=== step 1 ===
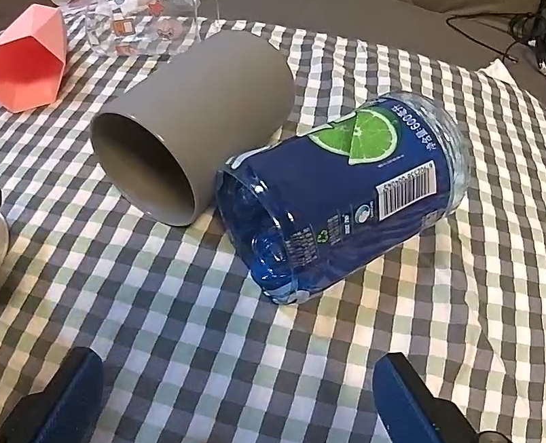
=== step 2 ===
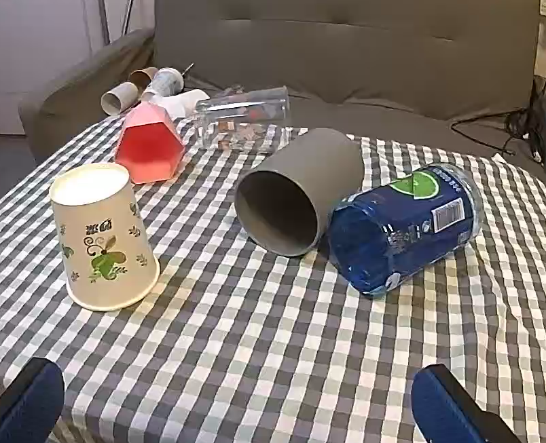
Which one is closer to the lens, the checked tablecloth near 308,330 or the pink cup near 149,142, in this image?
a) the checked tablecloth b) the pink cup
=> a
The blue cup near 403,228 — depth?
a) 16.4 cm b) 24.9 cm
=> b
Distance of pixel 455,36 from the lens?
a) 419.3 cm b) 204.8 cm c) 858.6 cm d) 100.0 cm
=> d
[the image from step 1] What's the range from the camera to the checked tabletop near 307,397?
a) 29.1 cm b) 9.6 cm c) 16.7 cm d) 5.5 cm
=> c
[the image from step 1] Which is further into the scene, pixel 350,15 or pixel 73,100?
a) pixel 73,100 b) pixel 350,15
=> b
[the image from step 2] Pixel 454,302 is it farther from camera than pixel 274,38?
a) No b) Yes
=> a
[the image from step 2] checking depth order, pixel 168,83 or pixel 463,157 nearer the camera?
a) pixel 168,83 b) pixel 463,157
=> b
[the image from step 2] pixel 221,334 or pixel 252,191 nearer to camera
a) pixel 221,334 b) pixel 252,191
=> a
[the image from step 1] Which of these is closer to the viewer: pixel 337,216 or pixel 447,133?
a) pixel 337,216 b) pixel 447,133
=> a
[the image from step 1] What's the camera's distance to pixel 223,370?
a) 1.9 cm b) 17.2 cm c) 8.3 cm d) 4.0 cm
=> b
